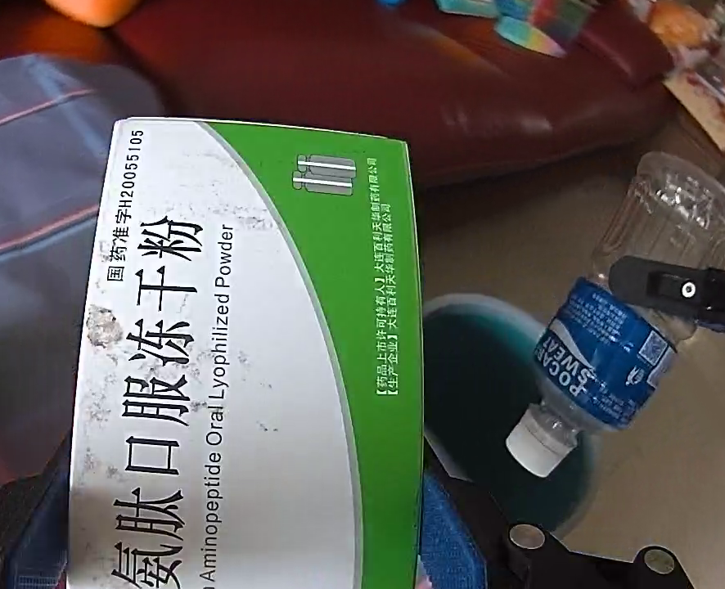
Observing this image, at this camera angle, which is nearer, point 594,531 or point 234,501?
point 234,501

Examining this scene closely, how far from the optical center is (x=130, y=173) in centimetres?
10.2

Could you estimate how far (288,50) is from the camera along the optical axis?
66.3 cm

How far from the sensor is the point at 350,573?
91 millimetres

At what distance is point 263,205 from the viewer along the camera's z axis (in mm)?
108

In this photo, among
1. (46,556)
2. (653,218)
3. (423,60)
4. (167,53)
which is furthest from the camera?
(423,60)

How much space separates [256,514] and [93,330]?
0.164 feet

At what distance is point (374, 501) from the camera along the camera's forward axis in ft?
0.318

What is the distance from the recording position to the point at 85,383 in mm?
88

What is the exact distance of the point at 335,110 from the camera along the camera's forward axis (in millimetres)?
616

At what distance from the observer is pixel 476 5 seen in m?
1.113

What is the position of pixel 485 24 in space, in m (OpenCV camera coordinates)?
(0.339, -0.656, 1.098)

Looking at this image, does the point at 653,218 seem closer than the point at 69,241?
Yes

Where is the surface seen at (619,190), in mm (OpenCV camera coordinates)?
(1048, -406, 1795)

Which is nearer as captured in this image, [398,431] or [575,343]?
[398,431]

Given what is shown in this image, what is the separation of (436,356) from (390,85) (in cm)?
40.6

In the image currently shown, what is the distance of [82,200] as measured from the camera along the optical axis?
0.302 meters

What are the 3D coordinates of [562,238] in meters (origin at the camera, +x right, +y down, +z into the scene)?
(0.598, -0.163, 1.400)

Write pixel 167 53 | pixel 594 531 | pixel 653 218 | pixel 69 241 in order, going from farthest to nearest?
pixel 594 531
pixel 167 53
pixel 69 241
pixel 653 218

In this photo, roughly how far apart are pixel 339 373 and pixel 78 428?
55 millimetres

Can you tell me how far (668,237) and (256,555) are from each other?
0.634 feet

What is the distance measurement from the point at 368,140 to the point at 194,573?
4.13 inches

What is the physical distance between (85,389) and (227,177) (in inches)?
2.20
